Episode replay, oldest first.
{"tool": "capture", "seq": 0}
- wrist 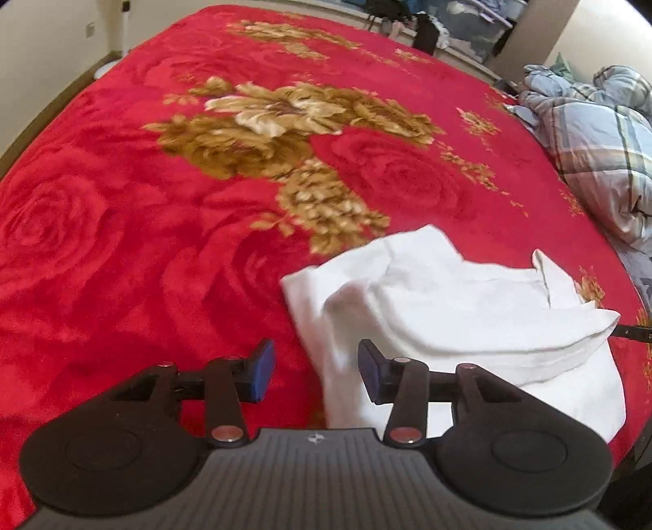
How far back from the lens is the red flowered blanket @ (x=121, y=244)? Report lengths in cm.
20.9
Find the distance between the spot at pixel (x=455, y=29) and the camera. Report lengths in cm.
144.5
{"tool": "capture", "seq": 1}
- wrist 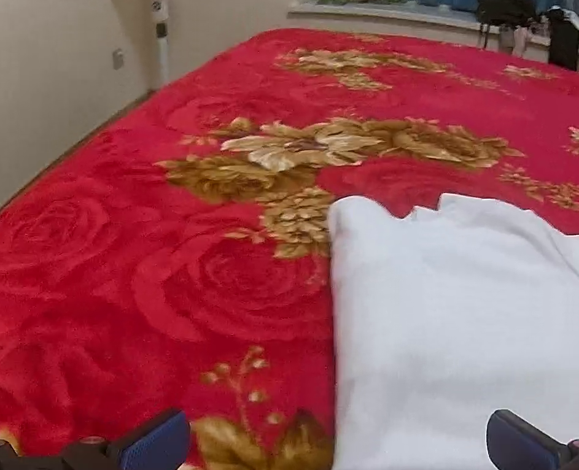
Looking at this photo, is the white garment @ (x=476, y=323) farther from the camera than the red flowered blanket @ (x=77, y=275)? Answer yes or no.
no
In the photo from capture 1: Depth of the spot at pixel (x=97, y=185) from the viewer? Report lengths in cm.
54.3
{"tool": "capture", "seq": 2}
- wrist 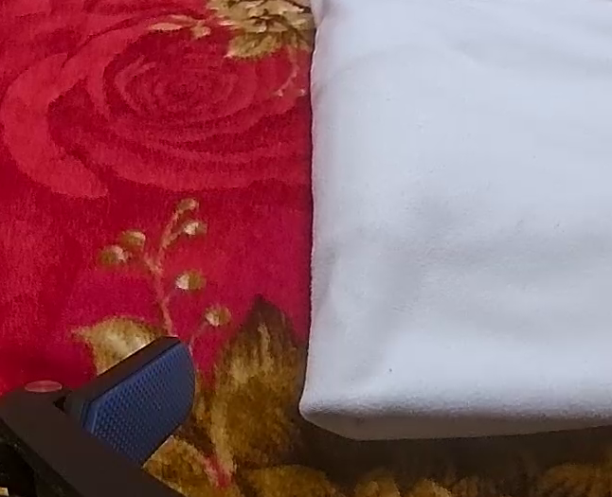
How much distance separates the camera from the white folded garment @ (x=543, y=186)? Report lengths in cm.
24.7
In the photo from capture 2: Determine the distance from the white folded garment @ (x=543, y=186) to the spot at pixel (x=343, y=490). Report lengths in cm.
13.0
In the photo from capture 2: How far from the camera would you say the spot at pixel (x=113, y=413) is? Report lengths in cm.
11.7
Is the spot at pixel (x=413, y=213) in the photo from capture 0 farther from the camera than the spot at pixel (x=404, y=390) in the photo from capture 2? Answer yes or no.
yes
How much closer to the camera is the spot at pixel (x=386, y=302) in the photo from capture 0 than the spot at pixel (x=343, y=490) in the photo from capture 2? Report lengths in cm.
5.5
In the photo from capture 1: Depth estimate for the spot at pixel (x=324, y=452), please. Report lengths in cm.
25.0
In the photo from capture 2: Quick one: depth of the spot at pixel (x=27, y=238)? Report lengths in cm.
29.9
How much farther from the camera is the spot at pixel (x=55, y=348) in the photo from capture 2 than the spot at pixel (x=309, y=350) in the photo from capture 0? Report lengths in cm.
6.4
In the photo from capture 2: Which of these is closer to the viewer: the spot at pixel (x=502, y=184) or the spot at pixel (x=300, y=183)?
spot at pixel (x=502, y=184)
